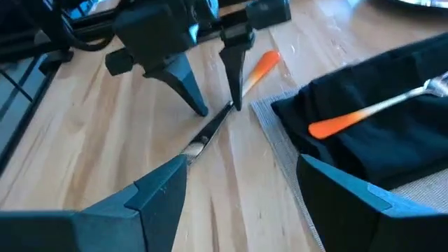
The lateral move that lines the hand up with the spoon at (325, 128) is 3.2 in right.
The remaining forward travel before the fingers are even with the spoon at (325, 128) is 3.8 in.
